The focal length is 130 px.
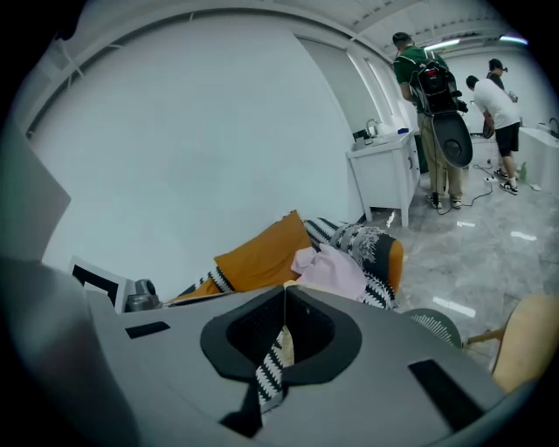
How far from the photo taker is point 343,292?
1.491 feet

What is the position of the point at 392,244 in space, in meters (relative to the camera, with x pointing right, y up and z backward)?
(0.403, -0.082, -0.418)

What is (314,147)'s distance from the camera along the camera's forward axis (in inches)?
36.94

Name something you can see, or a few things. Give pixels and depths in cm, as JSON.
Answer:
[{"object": "white table", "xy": [385, 174], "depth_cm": 94.2}]

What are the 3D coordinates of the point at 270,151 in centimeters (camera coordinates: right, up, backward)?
(-10.2, 46.7, -79.4)

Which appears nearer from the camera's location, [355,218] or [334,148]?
[334,148]

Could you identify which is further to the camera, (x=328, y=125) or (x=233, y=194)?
(x=328, y=125)

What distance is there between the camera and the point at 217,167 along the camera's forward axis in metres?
0.671

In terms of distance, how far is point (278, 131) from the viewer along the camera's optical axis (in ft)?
2.601

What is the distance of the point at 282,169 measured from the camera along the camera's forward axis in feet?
2.800

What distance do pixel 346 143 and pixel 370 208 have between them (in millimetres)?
750

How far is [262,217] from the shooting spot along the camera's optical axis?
843mm

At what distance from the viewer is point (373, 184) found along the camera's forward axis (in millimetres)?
1095

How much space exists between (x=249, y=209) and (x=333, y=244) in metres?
0.525

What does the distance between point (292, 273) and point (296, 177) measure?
2.102 ft

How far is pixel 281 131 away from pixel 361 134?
109.1 centimetres

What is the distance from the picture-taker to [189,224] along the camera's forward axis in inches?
25.53

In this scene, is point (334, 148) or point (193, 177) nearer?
point (193, 177)
